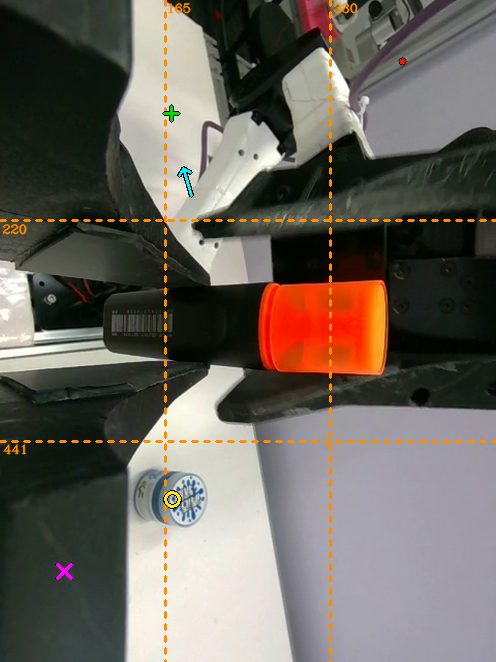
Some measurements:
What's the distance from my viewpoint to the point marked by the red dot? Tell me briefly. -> Approximately 0.535 m.
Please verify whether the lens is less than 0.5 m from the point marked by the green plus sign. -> Nope.
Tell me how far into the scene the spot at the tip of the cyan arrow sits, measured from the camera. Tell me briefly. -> 0.685 m.
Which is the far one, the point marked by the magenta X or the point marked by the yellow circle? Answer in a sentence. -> The more distant is the point marked by the yellow circle.
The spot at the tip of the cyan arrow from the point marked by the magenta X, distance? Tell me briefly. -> Approximately 0.731 m.
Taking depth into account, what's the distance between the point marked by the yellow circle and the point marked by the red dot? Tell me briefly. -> Straight line: 0.637 m.
